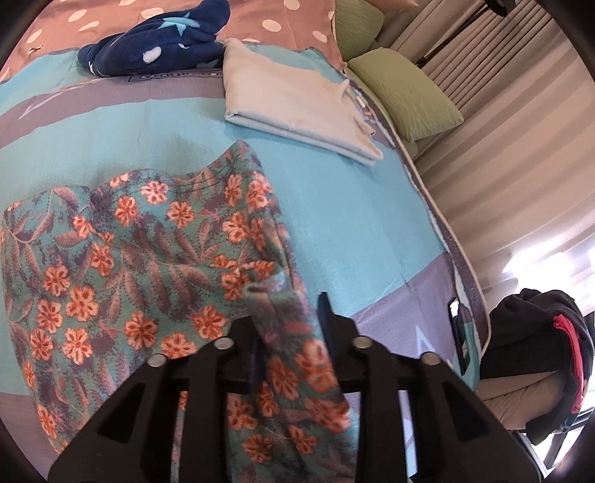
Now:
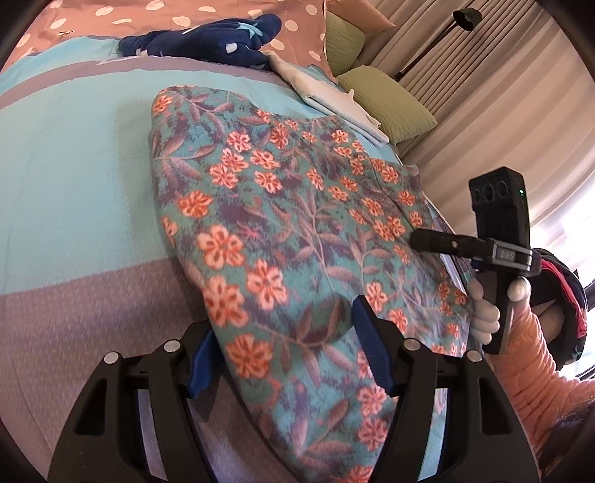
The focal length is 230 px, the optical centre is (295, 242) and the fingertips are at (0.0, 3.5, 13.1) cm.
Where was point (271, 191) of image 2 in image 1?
[78, 362]
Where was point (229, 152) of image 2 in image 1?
[45, 305]
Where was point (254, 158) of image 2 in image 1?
[70, 305]
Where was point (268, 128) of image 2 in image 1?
[86, 247]
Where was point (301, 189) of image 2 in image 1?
[110, 357]
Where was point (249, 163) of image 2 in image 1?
[63, 316]
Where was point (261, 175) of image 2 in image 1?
[72, 336]
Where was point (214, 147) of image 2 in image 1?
[32, 302]
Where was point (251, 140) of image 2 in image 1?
[69, 272]
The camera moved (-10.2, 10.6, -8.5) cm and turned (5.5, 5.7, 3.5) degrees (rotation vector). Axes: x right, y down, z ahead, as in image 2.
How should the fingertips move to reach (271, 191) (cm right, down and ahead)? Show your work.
Same point in image 1: (78, 362)
Lens distortion: too large to triangulate
Estimated depth ≈ 13.1 cm
Right of the camera = (x − centre x) × depth ÷ focal length = (271 − 295) × 13.1 ÷ 230 = -1.4 cm
Down from the camera = (y − centre y) × depth ÷ focal length = (191 − 242) × 13.1 ÷ 230 = -2.9 cm
Offset = (right, down, depth) − fingertips = (-1.4, -2.9, 13.1) − (0.0, 3.5, 13.1) = (-1.4, -6.4, 0.0) cm
Would the fingertips close on that exact spot? no
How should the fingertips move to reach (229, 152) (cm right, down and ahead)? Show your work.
Same point in image 1: (45, 305)
Lens distortion: too large to triangulate
Estimated depth ≈ 12.7 cm
Right of the camera ≈ -3.9 cm
Down from the camera ≈ -5.4 cm
Offset = (right, down, depth) − fingertips = (-3.9, -5.4, 12.7) − (0.0, 3.5, 13.1) = (-3.9, -8.9, -0.4) cm
Would the fingertips close on that exact spot? no
